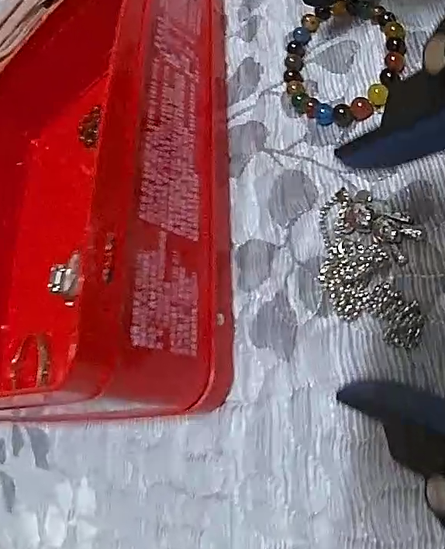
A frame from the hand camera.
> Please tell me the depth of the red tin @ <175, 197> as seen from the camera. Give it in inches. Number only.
6.8
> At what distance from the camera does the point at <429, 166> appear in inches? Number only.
5.6
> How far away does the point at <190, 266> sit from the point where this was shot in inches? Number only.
6.7
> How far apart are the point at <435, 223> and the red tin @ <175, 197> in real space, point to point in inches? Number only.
3.6
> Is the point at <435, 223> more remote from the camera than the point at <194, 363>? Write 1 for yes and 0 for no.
0
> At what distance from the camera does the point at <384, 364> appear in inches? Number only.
5.4
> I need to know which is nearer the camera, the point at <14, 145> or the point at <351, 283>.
point at <351, 283>
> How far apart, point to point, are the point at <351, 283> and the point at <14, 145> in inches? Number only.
13.1
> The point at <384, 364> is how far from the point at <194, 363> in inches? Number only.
2.5
